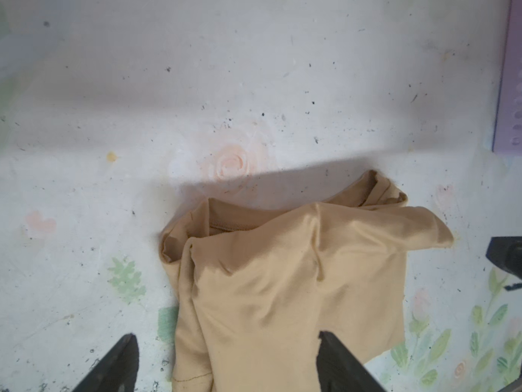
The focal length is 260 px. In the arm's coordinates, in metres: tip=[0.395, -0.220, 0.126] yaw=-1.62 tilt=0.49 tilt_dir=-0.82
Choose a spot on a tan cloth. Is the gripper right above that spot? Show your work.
Tan cloth: pixel (275, 276)
Where the gripper would land: (183, 271)
Error right in the picture ≈ 0.060 m
Error up in the picture ≈ -0.005 m
Picture right, in the arm's axes = (cos(yaw), sin(yaw)) = (cos(-1.62), sin(-1.62)) = (-0.049, -0.999)
Picture up, in the arm's axes = (-sin(yaw), cos(yaw)) = (0.999, -0.049)
Move = error right · picture right + error up · picture up = 0.060 · (-0.049, -0.999) + (-0.005) · (0.999, -0.049) = (-0.008, -0.060) m
Target = tip + move = (0.395, -0.220) + (-0.008, -0.060) = (0.387, -0.280) m
Length of the move = √((-0.008)² + (-0.060)²) = 0.061 m
Lined up (within 0.02 m)? 0.061 ≥ 0.02, so no
